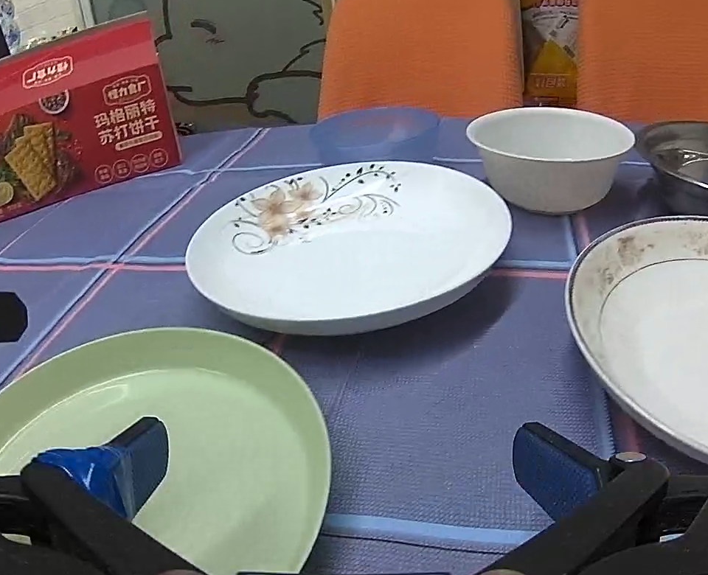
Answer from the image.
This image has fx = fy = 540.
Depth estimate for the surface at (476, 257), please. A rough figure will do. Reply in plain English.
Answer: Roughly 0.28 metres.
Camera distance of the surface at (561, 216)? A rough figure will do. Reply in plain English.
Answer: I'd estimate 0.35 metres.
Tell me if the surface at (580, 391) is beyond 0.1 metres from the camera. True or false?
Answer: true
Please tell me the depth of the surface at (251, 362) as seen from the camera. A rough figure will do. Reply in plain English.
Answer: That's 0.24 metres.
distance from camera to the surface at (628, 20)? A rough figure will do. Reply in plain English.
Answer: Its depth is about 0.80 metres.
